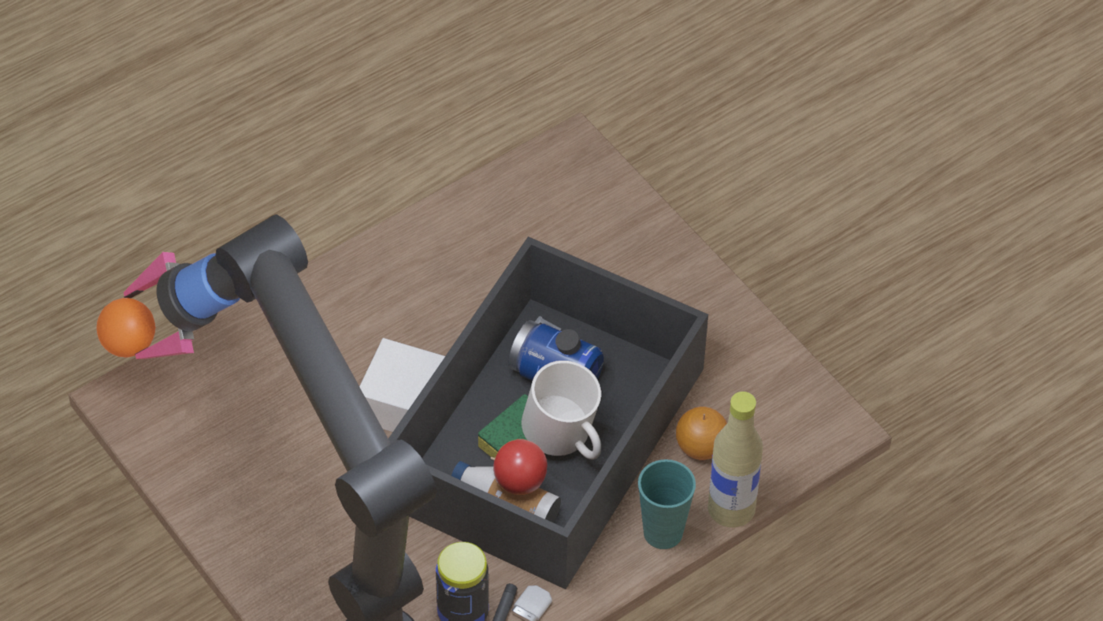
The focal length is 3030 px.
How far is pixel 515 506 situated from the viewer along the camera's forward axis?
3651 millimetres

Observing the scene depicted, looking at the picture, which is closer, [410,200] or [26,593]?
[26,593]

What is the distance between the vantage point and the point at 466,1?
5.416 metres

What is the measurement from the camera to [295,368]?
3.484 meters

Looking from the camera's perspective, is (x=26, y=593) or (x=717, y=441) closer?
(x=717, y=441)

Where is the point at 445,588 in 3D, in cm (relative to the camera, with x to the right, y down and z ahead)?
(-12.7, 33.2, 361.3)

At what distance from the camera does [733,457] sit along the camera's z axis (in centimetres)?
366.3

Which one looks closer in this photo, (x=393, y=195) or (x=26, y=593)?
(x=26, y=593)

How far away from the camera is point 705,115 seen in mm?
5264

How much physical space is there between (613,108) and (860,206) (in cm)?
47.1

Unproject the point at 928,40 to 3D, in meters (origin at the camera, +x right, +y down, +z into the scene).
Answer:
(0.670, -0.479, 5.375)

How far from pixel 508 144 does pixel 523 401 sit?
1429 mm

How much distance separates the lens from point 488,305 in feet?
12.570

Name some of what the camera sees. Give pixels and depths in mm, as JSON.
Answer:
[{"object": "mug", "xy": [562, 410], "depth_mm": 3837}, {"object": "cup", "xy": [665, 501], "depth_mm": 3761}]

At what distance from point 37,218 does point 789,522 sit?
138.0 centimetres

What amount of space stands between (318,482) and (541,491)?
288mm

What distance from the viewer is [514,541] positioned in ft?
12.127

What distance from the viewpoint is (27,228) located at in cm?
509.7
